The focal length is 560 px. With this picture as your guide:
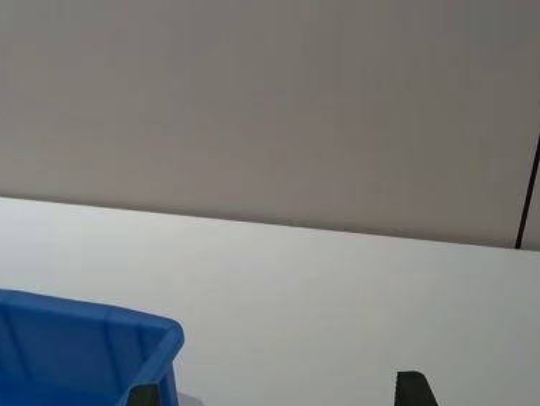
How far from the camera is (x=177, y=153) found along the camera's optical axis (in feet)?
1.88

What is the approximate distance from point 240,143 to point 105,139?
0.490ft

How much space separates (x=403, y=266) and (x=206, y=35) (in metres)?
0.27

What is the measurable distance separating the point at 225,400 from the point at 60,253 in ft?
0.83

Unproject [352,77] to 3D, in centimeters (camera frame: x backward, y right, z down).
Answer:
(-48.9, 7.0, -10.5)

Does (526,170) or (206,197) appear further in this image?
(206,197)

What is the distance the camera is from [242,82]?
0.52 m

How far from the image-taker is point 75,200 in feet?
2.08

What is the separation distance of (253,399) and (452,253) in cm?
23.6

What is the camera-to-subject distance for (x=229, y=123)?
1.777 feet

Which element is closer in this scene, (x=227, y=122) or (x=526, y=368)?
(x=526, y=368)

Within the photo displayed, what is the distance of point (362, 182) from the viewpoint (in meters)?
0.53

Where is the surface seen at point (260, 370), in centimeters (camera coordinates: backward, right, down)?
(-39.5, -0.7, 12.1)

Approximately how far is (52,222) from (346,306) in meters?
0.33

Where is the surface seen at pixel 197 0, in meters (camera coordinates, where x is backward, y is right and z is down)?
(-0.498, -0.062, -0.173)

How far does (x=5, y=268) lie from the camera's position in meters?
0.52

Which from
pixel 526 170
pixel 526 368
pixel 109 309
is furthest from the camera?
pixel 526 170

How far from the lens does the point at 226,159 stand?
1.838 feet

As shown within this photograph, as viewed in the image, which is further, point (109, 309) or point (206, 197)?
point (206, 197)

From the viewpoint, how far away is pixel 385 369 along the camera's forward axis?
0.39 metres

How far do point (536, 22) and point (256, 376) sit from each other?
333 mm

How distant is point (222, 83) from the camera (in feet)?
1.72

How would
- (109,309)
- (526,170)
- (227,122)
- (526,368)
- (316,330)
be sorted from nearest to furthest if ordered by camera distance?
1. (109,309)
2. (526,368)
3. (316,330)
4. (526,170)
5. (227,122)
